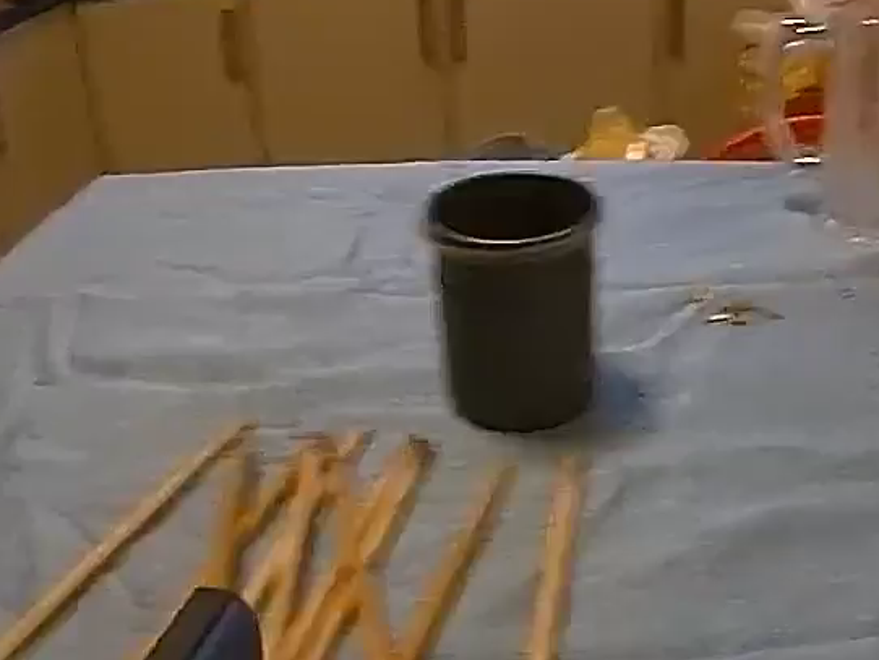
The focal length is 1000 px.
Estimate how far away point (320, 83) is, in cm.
171.7
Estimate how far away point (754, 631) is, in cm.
32.1
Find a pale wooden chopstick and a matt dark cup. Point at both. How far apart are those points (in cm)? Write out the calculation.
Pale wooden chopstick: at (458, 563), depth ≈ 35.6 cm
Matt dark cup: at (548, 271), depth ≈ 39.4 cm
Gap across the image ≈ 11.3 cm
Depth gap = 39.4 - 35.6 = 3.8 cm
Total distance = √(gap across the image² + depth gap²) = √(11.3² + 3.8²) = 11.9 cm
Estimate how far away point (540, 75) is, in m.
1.690
